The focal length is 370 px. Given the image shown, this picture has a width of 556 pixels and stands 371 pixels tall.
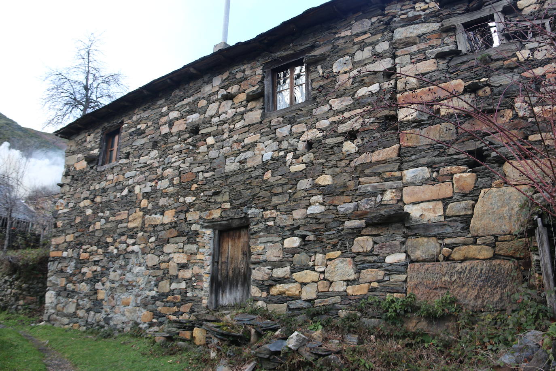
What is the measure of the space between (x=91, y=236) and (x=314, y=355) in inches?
243

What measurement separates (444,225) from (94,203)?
23.9 feet

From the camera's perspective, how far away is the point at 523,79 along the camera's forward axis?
13.6 ft

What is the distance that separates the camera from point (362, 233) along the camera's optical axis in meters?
4.66

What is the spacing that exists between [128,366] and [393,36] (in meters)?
5.87

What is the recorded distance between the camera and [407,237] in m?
4.38

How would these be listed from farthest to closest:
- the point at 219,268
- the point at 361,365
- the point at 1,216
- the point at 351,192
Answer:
1. the point at 1,216
2. the point at 219,268
3. the point at 351,192
4. the point at 361,365

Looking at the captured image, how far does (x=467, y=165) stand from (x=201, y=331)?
431 cm

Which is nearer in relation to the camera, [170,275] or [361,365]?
[361,365]

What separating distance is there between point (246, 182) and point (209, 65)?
257 cm

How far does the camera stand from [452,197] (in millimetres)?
4207

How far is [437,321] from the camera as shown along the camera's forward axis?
12.9 ft

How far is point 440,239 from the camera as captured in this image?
417cm

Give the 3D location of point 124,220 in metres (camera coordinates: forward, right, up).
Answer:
(7.51, -3.14, -0.72)

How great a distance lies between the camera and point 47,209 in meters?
16.2

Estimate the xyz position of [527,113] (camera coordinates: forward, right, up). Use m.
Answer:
(4.05, 2.75, 0.79)

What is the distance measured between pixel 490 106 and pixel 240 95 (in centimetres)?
387

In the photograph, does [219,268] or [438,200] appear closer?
[438,200]

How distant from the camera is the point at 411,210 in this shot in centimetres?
441

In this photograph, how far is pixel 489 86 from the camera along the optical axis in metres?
4.32

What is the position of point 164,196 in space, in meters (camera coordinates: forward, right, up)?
(6.98, -2.16, -0.20)

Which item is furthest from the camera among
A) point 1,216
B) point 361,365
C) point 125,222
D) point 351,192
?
point 1,216

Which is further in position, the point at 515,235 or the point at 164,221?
the point at 164,221
